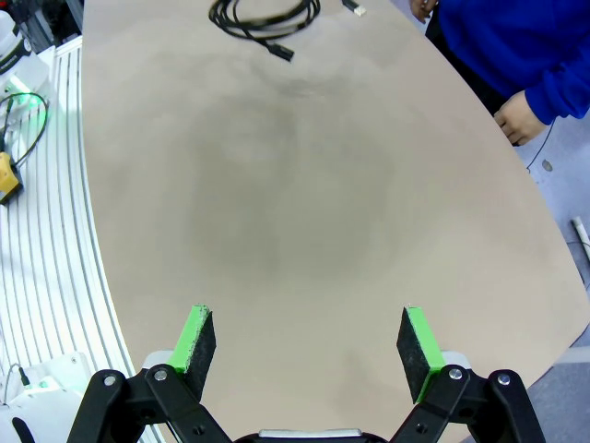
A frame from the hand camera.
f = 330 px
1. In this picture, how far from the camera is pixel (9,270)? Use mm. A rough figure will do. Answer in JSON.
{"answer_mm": 480}
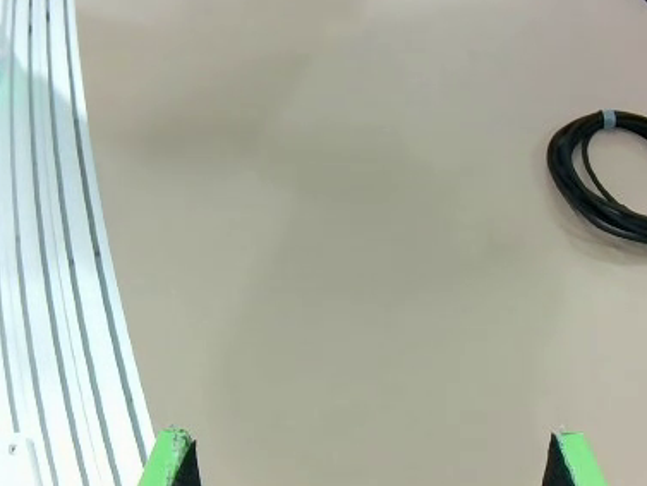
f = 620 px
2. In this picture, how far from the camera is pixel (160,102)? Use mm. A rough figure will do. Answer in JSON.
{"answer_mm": 533}
